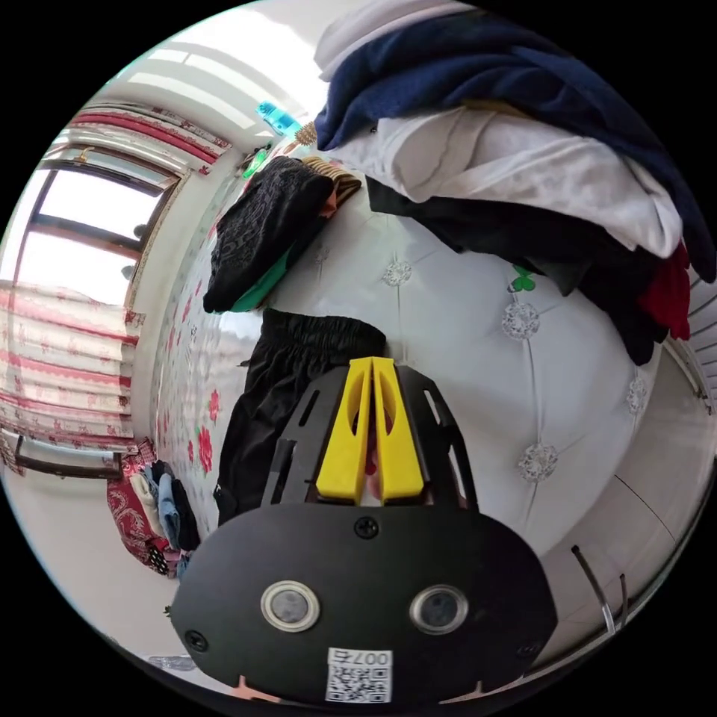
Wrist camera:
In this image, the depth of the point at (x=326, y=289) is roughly 28 centimetres.
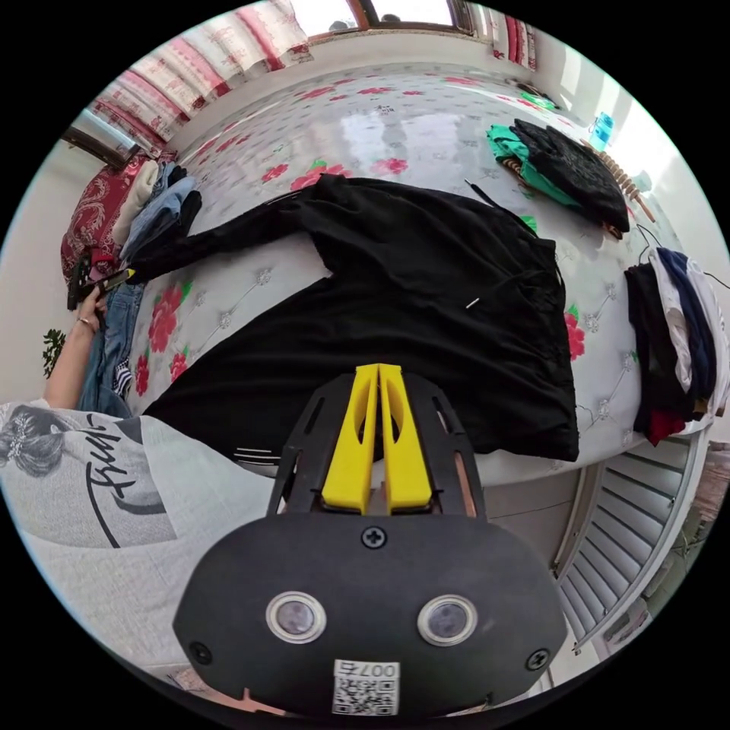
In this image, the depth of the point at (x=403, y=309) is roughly 29 centimetres.
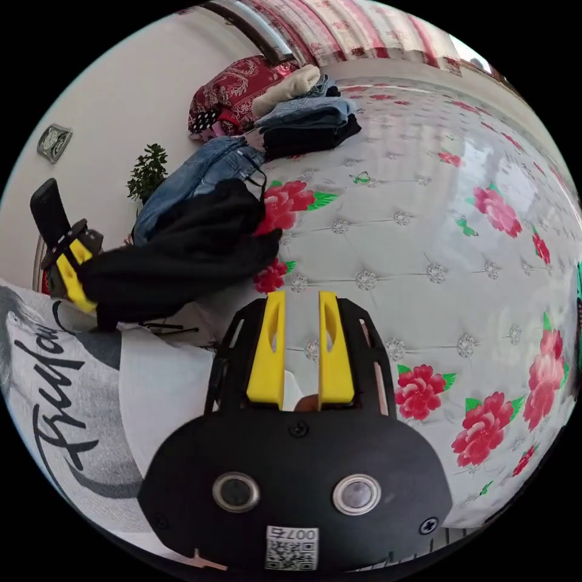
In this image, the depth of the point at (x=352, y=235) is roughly 29 centimetres.
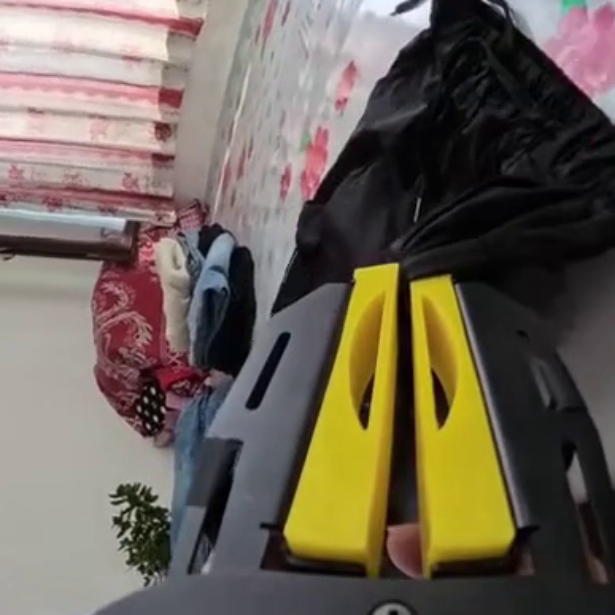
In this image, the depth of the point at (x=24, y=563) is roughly 184 centimetres.
